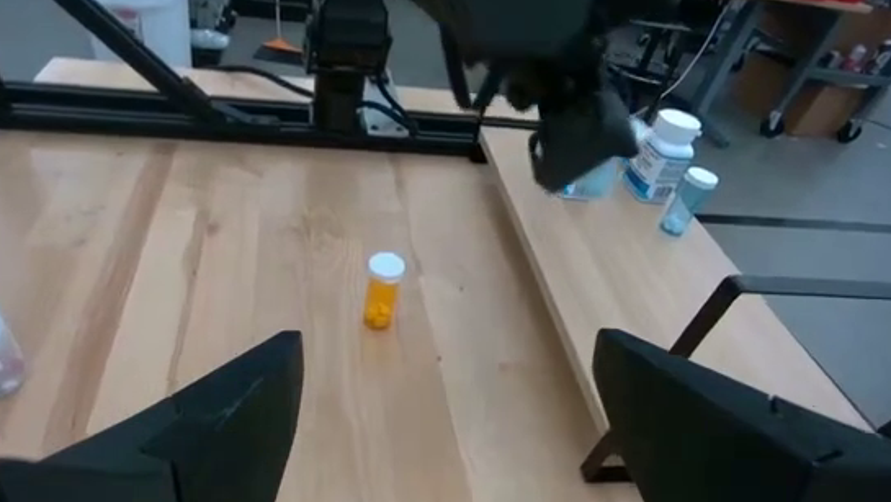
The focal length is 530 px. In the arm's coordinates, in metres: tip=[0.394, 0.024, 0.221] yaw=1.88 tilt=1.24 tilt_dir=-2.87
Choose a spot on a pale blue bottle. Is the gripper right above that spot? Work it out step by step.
Pale blue bottle: pixel (697, 183)
Spot straight below the gripper: below the picture
Offset right in the picture ≈ 0.271 m
Offset up in the picture ≈ 0.329 m
Picture right, in the arm's axes = (cos(yaw), sin(yaw)) = (cos(1.88), sin(1.88)) = (-0.304, 0.953)
Picture up, in the arm's axes = (-sin(yaw), cos(yaw)) = (-0.953, -0.304)
Move = offset right × picture right + offset up × picture up = 0.271 × (-0.304, 0.953) + 0.329 × (-0.953, -0.304) = (-0.396, 0.158) m
Goal = tip + move = (0.394, 0.024) + (-0.396, 0.158) = (-0.002, 0.182) m
Distance to move = √((-0.396)² + 0.158²) = 0.426 m
Lined up (within 0.02 m)? 0.426 ≥ 0.02, so no
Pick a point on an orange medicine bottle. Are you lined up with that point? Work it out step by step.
Orange medicine bottle: pixel (385, 262)
Spot straight below the gripper: below the picture
Offset right in the picture ≈ 0.001 m
Offset up in the picture ≈ 0.222 m
Picture right, in the arm's axes = (cos(yaw), sin(yaw)) = (cos(1.88), sin(1.88)) = (-0.304, 0.953)
Picture up, in the arm's axes = (-sin(yaw), cos(yaw)) = (-0.953, -0.304)
Move = offset right × picture right + offset up × picture up = 0.001 × (-0.304, 0.953) + 0.222 × (-0.953, -0.304) = (-0.212, -0.067) m
Goal = tip + move = (0.394, 0.024) + (-0.212, -0.067) = (0.182, -0.043) m
Distance to move = √((-0.212)² + (-0.067)²) = 0.222 m
Lined up (within 0.02 m)? 0.222 ≥ 0.02, so no
